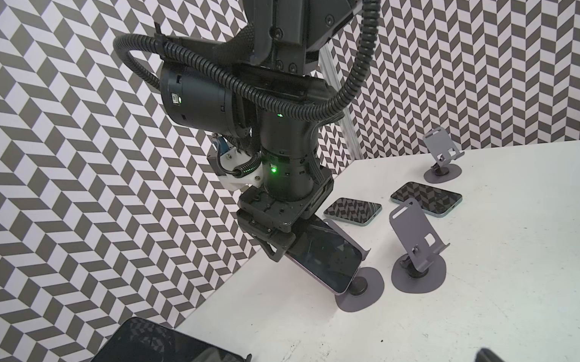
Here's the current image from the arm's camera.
(1) Determine whether point 567,108 or point 461,135 is closer to the camera.
Solution: Point 567,108.
(2) From the camera's point of view, which is nearer: point 530,40 or point 115,357?
Solution: Point 115,357.
(3) which is deeper point 533,133 or point 247,198
Solution: Point 533,133.
